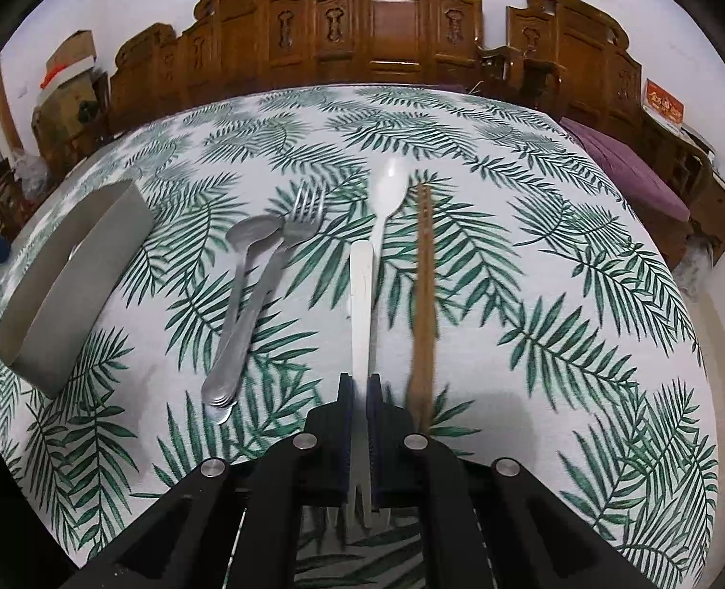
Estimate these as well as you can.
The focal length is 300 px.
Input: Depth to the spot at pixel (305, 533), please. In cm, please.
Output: Its depth is about 9.5 cm.
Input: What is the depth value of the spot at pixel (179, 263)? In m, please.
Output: Approximately 0.203 m.
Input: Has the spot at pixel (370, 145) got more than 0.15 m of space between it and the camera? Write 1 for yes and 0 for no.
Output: 1
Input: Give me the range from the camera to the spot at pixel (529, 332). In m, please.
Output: Close to 0.154 m.
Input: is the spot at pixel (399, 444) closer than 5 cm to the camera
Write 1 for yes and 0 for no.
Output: 0
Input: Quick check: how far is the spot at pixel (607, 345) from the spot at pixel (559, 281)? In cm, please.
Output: Roughly 5.7 cm.
